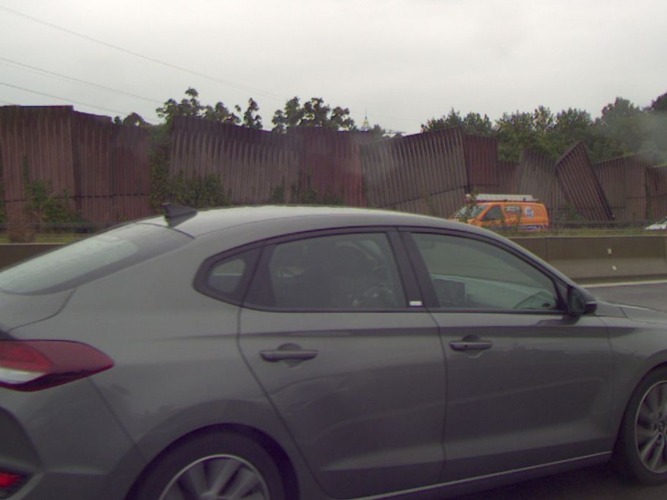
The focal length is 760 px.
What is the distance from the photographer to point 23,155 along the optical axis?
29.0m

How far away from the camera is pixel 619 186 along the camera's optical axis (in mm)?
49458

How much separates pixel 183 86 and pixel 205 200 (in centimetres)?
946

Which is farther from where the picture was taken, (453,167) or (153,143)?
(453,167)

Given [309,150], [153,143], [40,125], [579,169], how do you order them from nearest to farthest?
[40,125] → [153,143] → [309,150] → [579,169]

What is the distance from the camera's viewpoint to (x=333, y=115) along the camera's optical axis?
42.2 meters

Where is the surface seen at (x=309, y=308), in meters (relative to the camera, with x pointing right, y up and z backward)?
(-0.11, -0.25, -3.40)

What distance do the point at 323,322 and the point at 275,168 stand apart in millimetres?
32583

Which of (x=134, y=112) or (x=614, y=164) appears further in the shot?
(x=614, y=164)

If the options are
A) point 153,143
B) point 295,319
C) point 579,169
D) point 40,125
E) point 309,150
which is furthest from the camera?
point 579,169

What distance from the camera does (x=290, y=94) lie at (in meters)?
42.9

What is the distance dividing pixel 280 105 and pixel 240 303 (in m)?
40.5

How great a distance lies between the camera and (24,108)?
2895 cm

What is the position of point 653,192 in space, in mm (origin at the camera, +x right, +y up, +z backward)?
(20747, 3661, -51022)

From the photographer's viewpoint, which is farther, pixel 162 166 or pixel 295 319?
pixel 162 166

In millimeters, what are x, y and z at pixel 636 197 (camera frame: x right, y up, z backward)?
(19440, 3320, -50433)

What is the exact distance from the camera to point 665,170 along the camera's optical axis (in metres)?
51.8

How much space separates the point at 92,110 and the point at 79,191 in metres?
3.25

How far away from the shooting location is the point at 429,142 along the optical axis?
4033 centimetres

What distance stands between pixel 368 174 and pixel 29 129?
1651cm

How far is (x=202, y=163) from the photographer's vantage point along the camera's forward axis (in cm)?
3329

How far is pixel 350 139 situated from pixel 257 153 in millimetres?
5371

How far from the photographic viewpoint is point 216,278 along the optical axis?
9.66ft
